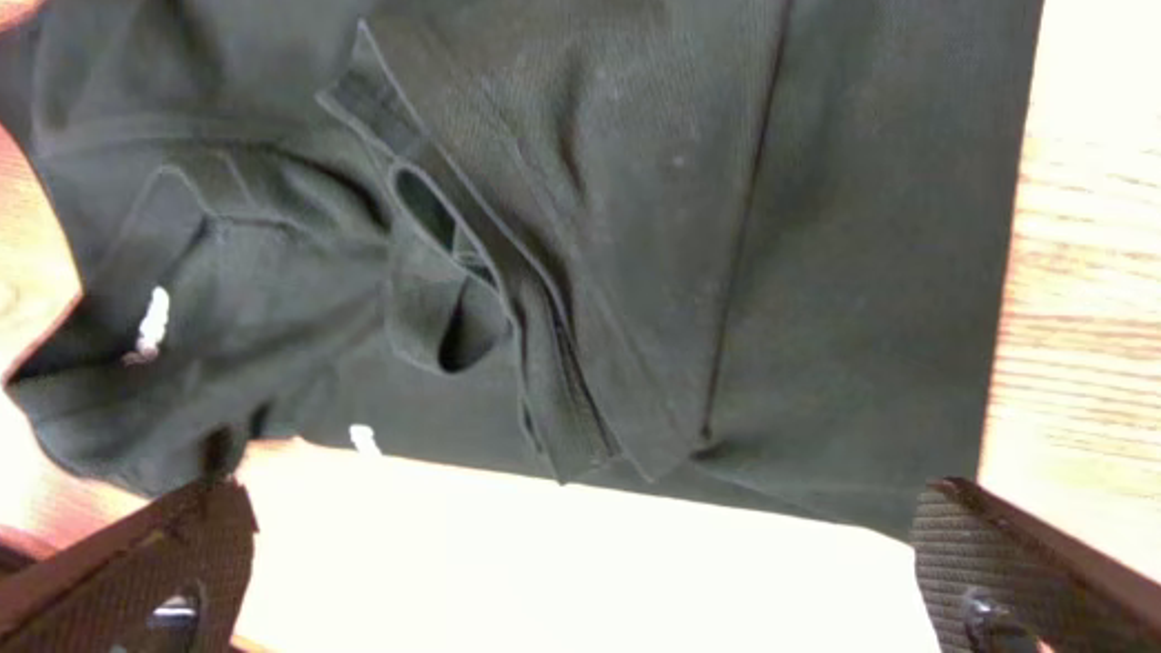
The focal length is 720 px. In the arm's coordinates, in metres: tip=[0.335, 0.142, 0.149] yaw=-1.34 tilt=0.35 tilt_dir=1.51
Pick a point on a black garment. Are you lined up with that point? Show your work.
Black garment: at (616, 156)
Going straight down, the gripper lands at: (742, 211)
Offset right in the image ≈ -0.041 m
Offset up in the image ≈ 0.016 m
Image right, in the arm's axes = (cos(yaw), sin(yaw)) = (cos(-1.34), sin(-1.34)) = (0.229, -0.973)
Image up, in the arm's axes = (-sin(yaw), cos(yaw)) = (0.973, 0.229)
Move = offset right * image right + offset up * image up = -0.041 * (0.229, -0.973) + 0.016 * (0.973, 0.229) = (0.006, 0.044) m
New position = tip + move = (0.335, 0.142) + (0.006, 0.044) = (0.341, 0.186) m
Length of the move = sqrt(0.006^2 + 0.044^2) = 0.044 m
Lined up (within 0.02 m)? 0.044 >= 0.02, so no
